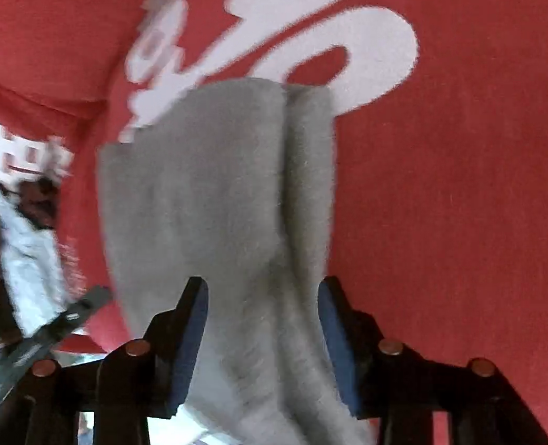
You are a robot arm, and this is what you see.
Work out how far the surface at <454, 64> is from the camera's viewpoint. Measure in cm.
Depth: 10.8 cm.
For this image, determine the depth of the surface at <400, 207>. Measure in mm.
The depth is 136 mm.
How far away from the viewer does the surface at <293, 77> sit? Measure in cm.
Somewhere near 16.5 cm.
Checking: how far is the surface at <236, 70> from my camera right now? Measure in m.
It's about 0.196 m away.
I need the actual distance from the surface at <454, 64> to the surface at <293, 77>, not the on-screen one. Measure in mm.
That's roughly 88 mm.
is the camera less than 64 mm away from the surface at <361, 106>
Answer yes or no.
No
